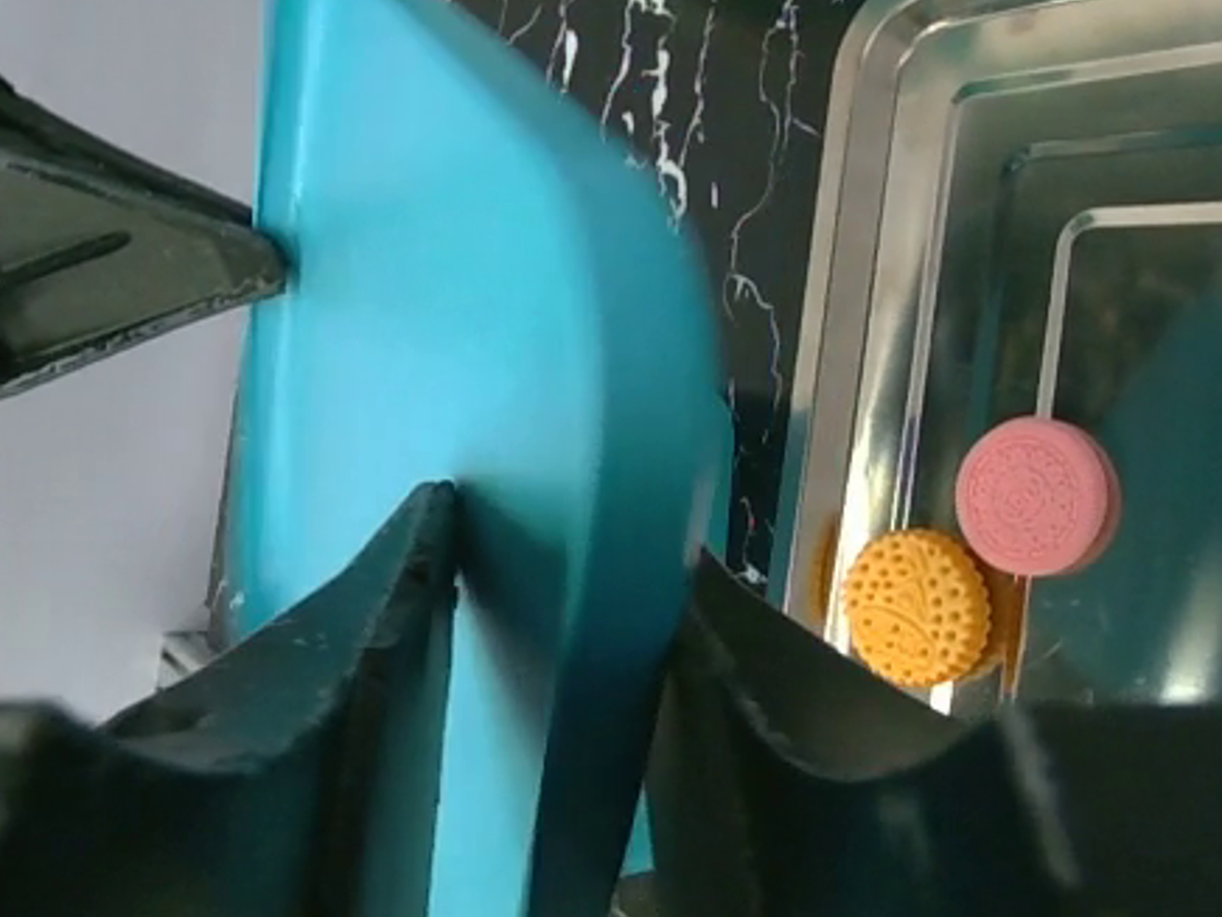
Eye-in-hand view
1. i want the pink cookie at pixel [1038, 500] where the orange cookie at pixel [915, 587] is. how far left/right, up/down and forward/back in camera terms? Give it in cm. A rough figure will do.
3 left; 3 down; 2 forward
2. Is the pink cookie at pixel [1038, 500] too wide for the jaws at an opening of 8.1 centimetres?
Nope
